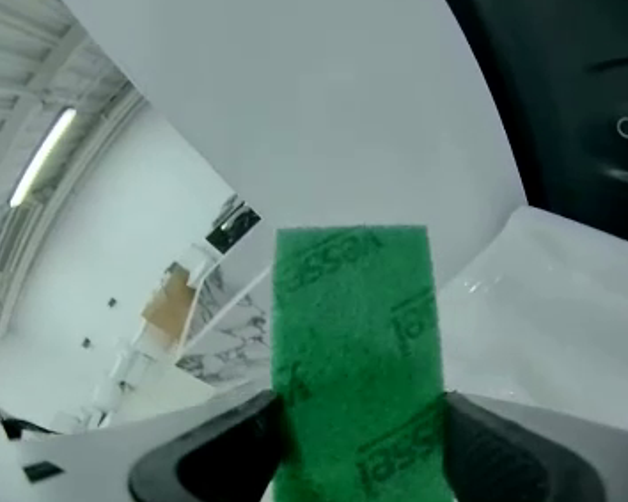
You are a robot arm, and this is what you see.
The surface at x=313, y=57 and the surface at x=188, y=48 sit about 8.6 cm from each other.
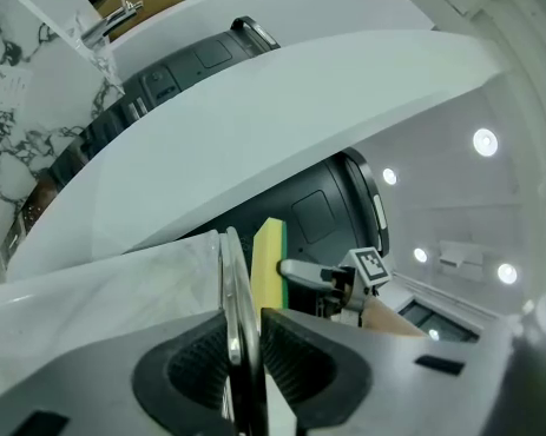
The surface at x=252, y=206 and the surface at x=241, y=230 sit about 8.6 cm from each other.
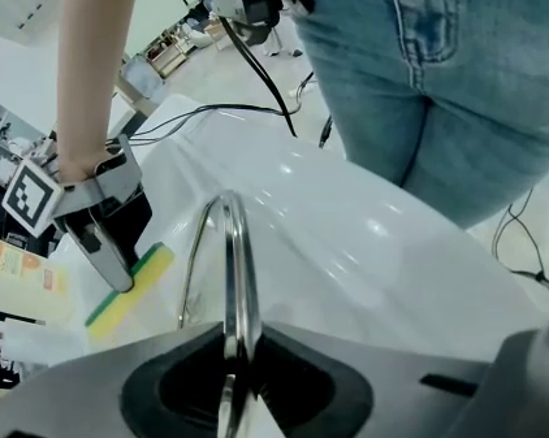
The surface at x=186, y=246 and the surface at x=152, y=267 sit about 14.9 cm from each other.
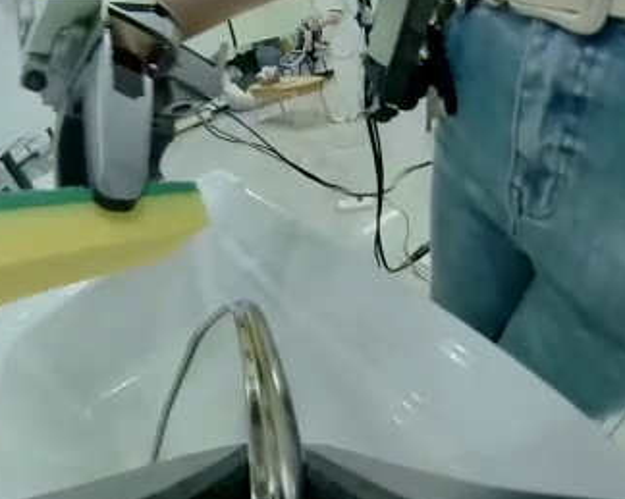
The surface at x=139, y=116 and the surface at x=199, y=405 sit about 31.3 cm from each other.
